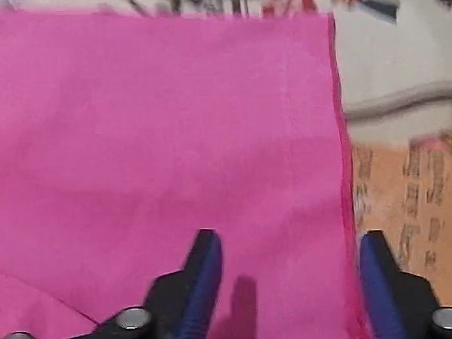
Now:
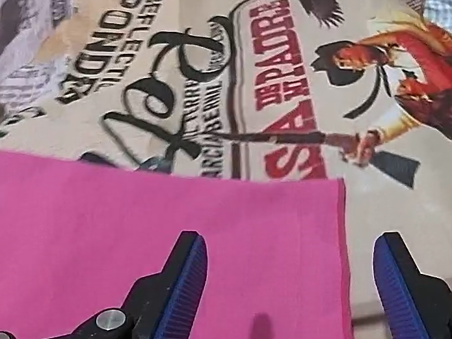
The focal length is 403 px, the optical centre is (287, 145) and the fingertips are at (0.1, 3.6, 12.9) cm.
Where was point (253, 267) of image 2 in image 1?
[250, 76]
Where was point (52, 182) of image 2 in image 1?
[64, 30]
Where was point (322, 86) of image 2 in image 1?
out of view
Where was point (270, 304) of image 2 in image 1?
[267, 101]
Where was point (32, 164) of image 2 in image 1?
[45, 19]
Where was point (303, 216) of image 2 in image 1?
[296, 42]
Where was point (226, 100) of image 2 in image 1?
out of view
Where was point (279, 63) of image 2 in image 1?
out of view
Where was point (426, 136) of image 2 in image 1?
out of view
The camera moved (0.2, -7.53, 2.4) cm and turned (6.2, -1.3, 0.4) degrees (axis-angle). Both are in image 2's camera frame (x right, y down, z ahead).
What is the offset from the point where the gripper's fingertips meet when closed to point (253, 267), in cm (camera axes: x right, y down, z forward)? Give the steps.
Match in image 1: (250, 76)
Lens distortion: small
Without the rotation = (250, 76) rotated by (-6.2, 1.3, -0.4) degrees = (259, 121)
Parallax in y = 121 - 267 = -146 px
Pixels from centre = 121 - 145 = -24 px
Depth = (focal length * move down - pixels from centre * move ahead) / parallax = (403 * (-7.53) - (-24) * 2.4) / (-146) = (-3034.59 - (-57.6)) / (-146) = -2976.99 / (-146) = 20.4 cm
Right of the camera ~ -1.8 cm
Down from the camera ~ 6.4 cm
Offset = (right, down, depth) - fingertips = (-1.8, 6.4, 20.4) - (0.1, 3.6, 12.9) = (-1.9, 2.8, 7.5) cm
Is that point where the fingertips would close? no
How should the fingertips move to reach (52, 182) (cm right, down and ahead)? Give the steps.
Match in image 1: (64, 30)
Lens distortion: too large to triangulate
Depth ~ 21.4 cm
Right of the camera ~ -14.3 cm
Down from the camera ~ 2.2 cm
Offset = (right, down, depth) - fingertips = (-14.3, 2.2, 21.4) - (0.1, 3.6, 12.9) = (-14.4, -1.4, 8.5) cm
Is that point where the fingertips would close? no
